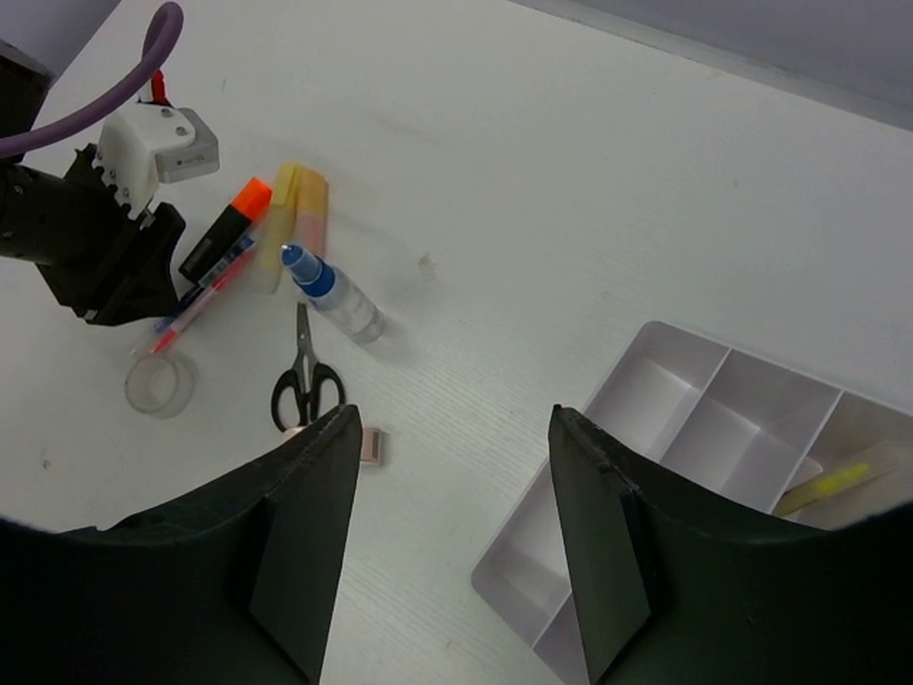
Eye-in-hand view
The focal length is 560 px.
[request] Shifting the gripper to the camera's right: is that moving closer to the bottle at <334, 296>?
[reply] no
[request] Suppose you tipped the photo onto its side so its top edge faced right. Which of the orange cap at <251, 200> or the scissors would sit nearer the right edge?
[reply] the orange cap
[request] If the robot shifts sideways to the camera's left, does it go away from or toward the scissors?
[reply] toward
